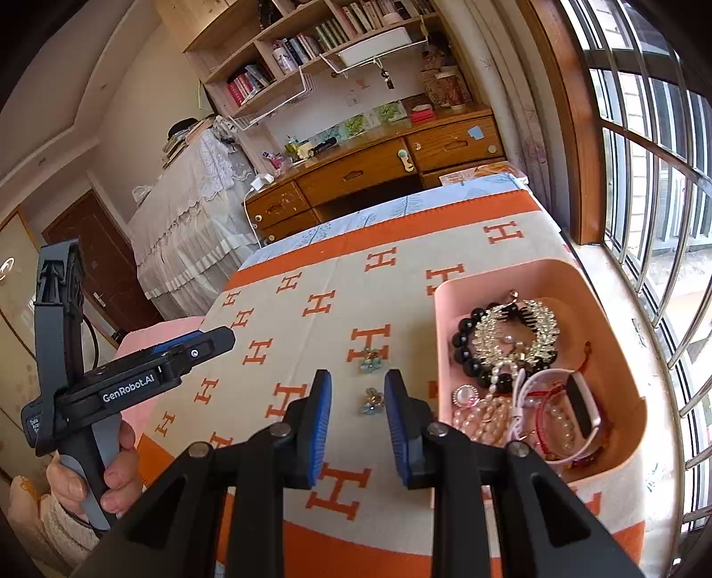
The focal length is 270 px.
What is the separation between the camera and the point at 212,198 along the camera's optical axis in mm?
1238

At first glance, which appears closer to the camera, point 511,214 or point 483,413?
point 483,413

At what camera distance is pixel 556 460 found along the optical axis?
10.5cm

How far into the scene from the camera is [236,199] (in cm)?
129.6

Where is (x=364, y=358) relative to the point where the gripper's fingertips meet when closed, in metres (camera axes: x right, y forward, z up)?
(0.006, 0.140, -0.015)

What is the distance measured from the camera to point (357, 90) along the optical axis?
1124 mm

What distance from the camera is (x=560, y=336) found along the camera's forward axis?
0.179 metres

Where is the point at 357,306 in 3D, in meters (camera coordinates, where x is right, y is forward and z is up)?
(0.000, 0.333, 0.000)

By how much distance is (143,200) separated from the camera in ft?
5.047

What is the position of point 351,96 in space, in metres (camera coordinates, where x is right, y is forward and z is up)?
(-0.030, 1.155, 1.138)

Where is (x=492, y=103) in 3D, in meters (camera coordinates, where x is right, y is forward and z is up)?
(0.450, 0.629, 0.673)

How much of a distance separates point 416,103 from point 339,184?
0.674 m

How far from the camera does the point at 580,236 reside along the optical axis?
0.625 meters

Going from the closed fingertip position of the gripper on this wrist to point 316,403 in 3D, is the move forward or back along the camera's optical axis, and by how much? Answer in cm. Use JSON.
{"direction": "back", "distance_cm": 3.6}

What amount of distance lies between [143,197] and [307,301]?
2149 mm

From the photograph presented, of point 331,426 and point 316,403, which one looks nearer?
point 316,403

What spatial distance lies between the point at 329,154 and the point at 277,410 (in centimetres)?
109.9

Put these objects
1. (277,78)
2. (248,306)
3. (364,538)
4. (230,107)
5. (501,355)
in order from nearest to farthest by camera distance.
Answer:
(364,538) → (501,355) → (248,306) → (277,78) → (230,107)

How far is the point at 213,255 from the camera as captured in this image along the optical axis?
1364mm

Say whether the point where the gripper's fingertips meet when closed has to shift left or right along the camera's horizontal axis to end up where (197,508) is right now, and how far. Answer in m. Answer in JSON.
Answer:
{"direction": "left", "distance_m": 0.039}

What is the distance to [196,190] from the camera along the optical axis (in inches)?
48.61

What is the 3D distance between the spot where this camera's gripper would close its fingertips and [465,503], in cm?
8.5

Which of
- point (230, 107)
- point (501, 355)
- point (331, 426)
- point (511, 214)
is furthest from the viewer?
point (230, 107)

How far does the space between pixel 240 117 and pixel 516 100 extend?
132.8 centimetres

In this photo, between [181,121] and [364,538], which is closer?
[364,538]

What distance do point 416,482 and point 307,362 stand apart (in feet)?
0.810

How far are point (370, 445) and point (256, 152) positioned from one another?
1.568 m
